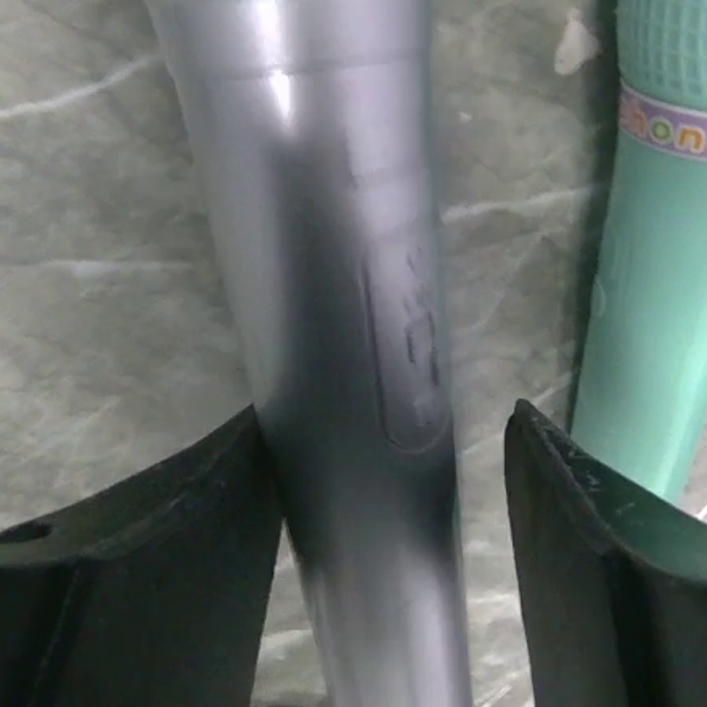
Query: Can you tell me which way the gripper should slide sideways to line up with the green toy microphone seen at (696, 259)?
1: left
2: right
Result: 2
Query: How must the silver microphone seen at (310, 177) translate in the camera frame (left/right, up/down, forward/back) to arrive where the green toy microphone seen at (696, 259) is?
1: right 70 millimeters, then down 7 millimeters, then forward 45 millimeters
2: left 70 millimeters, then down 7 millimeters, then forward 45 millimeters
Result: 1
